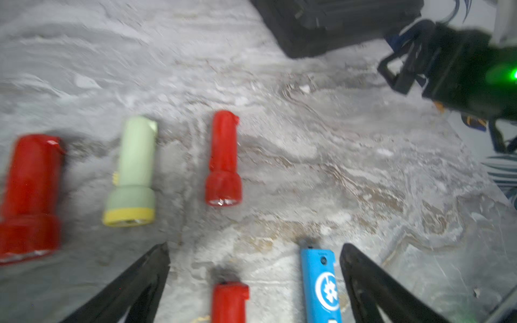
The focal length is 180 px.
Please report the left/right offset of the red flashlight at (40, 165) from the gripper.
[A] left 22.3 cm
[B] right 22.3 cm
A
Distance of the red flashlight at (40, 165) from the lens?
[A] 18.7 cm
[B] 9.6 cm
A
